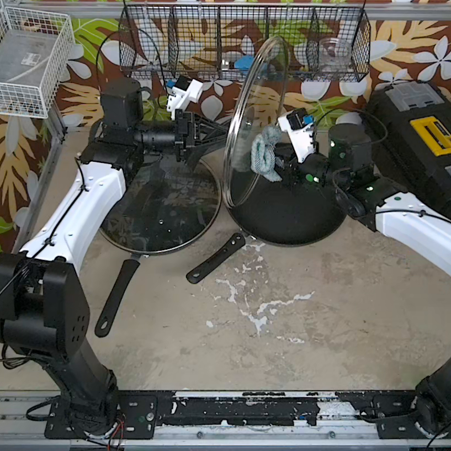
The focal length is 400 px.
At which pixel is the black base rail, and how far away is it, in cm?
(394, 414), 75.5 cm
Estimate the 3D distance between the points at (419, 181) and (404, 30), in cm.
38.3
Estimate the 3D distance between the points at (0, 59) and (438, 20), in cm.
102.7
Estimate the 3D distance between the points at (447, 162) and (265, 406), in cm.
66.3
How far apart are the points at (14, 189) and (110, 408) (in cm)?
61.4
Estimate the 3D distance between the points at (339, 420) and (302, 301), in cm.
23.4
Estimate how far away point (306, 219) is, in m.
0.986
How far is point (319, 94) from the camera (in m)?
1.175
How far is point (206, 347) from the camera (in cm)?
84.1
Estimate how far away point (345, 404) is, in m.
0.776
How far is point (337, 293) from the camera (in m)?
0.917
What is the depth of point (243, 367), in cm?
81.4
